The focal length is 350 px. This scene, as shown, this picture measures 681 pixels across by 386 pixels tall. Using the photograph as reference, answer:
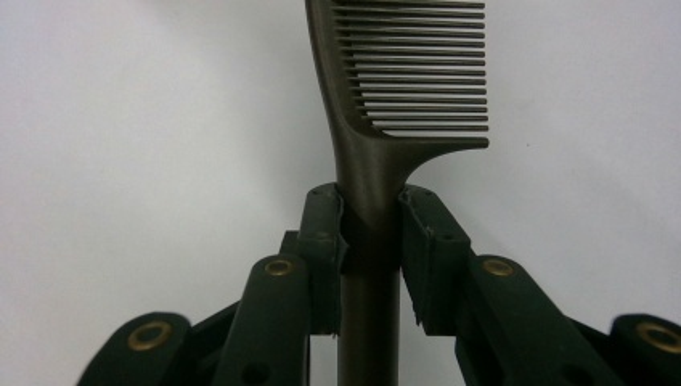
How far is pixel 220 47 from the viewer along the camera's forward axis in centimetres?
16.3

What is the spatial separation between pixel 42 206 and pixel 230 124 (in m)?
0.09

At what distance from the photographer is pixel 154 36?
6.42 inches

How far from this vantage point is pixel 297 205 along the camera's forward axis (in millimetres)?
152

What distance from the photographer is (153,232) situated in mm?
148

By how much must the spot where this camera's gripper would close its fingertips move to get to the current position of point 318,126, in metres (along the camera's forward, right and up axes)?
(0.045, -0.018, 0.036)

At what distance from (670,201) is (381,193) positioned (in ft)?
0.51

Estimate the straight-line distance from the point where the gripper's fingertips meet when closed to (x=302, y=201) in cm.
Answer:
4.7

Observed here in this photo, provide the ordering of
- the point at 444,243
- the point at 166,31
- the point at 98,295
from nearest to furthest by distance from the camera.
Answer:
the point at 444,243 → the point at 98,295 → the point at 166,31

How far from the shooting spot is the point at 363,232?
0.303 ft

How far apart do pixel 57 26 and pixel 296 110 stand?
12.0cm

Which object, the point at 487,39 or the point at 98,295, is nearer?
the point at 98,295

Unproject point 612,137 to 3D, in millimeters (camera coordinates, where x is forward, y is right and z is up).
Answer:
(161, 127, 26)

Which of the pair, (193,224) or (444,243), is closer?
(444,243)

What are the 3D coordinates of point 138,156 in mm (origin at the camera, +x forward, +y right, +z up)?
(154, -89, 16)

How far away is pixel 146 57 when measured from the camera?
16.1 centimetres

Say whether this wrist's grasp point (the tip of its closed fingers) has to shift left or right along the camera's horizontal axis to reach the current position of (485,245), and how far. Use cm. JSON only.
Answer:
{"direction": "right", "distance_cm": 5.4}

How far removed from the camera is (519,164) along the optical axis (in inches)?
6.19

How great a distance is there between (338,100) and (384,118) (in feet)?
0.04

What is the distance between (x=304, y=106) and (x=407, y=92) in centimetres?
7.9

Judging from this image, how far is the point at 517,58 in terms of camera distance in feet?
0.54

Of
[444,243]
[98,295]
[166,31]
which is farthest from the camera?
[166,31]

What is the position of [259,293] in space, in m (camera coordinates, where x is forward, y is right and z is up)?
(0.062, -0.014, -0.018)

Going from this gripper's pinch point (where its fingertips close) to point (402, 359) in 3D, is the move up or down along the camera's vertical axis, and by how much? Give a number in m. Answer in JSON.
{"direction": "down", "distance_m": 0.062}

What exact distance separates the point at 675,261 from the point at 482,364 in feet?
0.50

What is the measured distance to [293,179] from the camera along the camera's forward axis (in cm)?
15.4
